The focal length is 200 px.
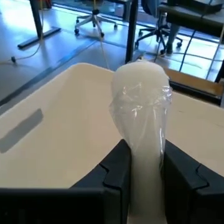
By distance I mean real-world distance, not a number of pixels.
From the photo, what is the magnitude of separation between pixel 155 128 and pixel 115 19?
3.464 metres

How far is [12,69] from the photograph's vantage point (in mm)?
2212

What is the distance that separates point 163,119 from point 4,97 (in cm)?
206.2

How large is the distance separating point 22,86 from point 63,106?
186.8 cm

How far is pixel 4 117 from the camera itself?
0.249 metres

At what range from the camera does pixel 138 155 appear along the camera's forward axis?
8.5 centimetres

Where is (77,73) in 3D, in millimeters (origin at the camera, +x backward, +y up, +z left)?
(-347, 65, 59)

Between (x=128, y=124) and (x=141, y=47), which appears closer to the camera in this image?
(x=128, y=124)

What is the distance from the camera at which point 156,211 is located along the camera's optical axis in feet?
0.271

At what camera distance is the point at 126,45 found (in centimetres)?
273.3

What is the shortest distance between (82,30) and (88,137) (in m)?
2.891

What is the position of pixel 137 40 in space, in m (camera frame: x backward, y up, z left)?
(-2.596, 0.921, -0.335)

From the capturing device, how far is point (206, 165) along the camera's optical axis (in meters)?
0.326

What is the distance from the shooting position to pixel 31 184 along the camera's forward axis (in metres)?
0.329

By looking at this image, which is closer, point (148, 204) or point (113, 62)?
point (148, 204)

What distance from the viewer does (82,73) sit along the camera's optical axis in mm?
352

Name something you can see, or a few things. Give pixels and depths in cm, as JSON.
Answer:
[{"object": "small white wrapped tube", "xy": [142, 106], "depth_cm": 9.0}]

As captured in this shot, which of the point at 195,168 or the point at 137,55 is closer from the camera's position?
the point at 195,168
